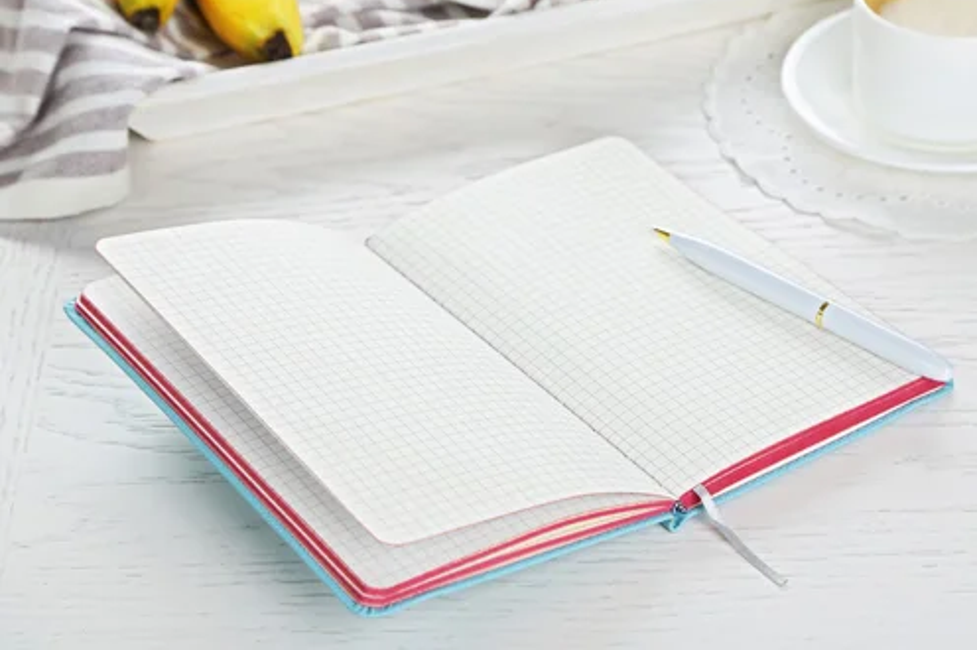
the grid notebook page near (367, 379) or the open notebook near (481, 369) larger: The open notebook.
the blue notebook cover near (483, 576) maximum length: 12.4 in.
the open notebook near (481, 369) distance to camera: 41.7 in.
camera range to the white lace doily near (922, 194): 47.8 in.
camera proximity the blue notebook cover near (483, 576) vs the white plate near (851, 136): The blue notebook cover.
